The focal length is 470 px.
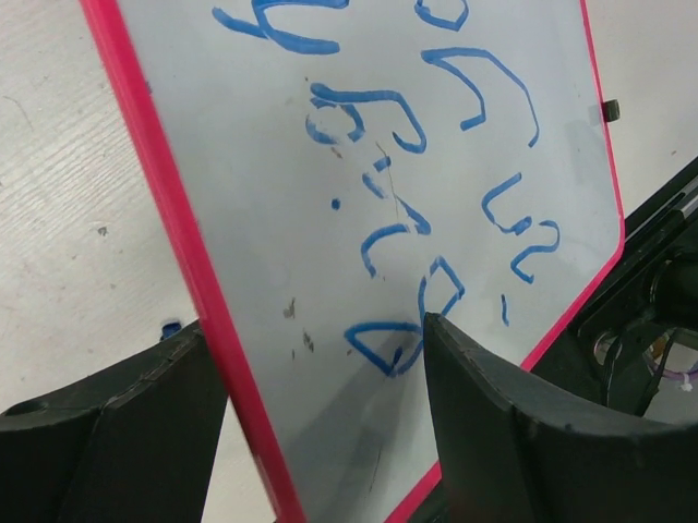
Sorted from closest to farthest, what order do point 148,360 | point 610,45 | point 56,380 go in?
point 148,360 < point 56,380 < point 610,45

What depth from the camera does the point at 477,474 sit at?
0.09 m

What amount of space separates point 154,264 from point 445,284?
179 millimetres

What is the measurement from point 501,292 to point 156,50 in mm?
150

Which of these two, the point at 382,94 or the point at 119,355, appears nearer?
the point at 382,94

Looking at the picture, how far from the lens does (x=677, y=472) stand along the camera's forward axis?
3.8 centimetres

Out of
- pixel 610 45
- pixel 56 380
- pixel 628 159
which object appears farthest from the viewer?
pixel 628 159

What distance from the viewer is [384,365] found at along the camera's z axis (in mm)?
141

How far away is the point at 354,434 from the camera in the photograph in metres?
0.13

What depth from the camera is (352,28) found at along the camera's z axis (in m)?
0.14

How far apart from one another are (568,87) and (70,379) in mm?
322

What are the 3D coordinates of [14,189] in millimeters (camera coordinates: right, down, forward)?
(-172, -37, 239)

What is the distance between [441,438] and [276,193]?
74 millimetres

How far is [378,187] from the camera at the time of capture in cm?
14.5

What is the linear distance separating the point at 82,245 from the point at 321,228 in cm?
18.8

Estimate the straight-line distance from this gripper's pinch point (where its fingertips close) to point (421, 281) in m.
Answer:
0.03

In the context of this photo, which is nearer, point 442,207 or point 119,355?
point 442,207

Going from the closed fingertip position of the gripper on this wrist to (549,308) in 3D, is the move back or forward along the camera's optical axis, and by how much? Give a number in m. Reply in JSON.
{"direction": "forward", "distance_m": 0.074}

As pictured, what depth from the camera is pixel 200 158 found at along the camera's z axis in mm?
103

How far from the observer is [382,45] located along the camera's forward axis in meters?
0.15

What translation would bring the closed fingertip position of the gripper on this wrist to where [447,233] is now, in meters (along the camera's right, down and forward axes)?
(0.042, -0.029, 0.020)

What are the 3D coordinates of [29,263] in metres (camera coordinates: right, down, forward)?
(-0.170, 0.001, 0.248)

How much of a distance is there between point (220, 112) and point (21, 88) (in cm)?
19.1

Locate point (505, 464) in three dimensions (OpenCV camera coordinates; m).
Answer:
(0.023, 0.030, 0.070)

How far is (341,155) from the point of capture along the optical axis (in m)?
0.14

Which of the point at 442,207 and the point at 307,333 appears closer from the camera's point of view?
the point at 307,333

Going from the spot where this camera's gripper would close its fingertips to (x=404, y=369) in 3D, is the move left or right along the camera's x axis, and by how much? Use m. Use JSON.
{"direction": "right", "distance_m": 0.024}
